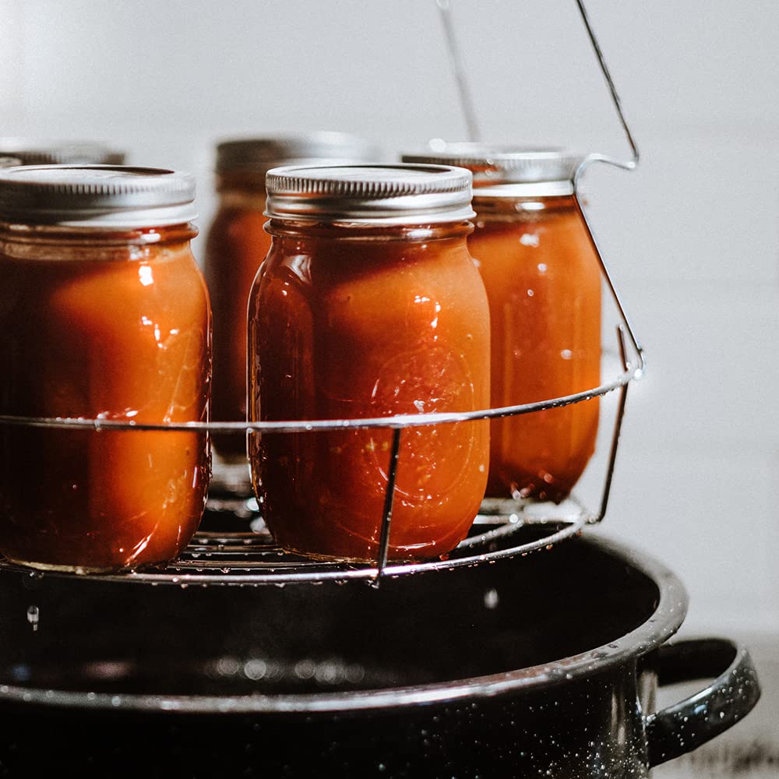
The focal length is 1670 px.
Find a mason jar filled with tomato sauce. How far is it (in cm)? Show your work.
Location: (370, 358)
Opposite edges: (367, 558), (370, 168)
Apparent span = sqrt((370 - 367)**2 + (558 - 168)**2) = 390 px
Physical span ~ 13.2 cm
Depth = focal length * physical span / apparent span = 1670 * 13.2 / 390 = 56.5 cm
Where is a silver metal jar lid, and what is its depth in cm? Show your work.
Location: (369, 194)
Opposite edges: (268, 192), (470, 195)
Apparent span = sqrt((470 - 268)**2 + (195 - 192)**2) = 202 px
Physical span ~ 6.7 cm
Depth = focal length * physical span / apparent span = 1670 * 6.7 / 202 = 55.4 cm
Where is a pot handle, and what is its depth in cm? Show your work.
Location: (703, 703)
Opposite edges: (652, 766), (734, 644)
Apparent span = sqrt((734 - 652)**2 + (766 - 644)**2) = 147 px
Physical span ~ 5.3 cm
Depth = focal length * physical span / apparent span = 1670 * 5.3 / 147 = 60.2 cm
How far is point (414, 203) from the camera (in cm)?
55.2
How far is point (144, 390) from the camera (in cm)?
55.2
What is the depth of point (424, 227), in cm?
56.1
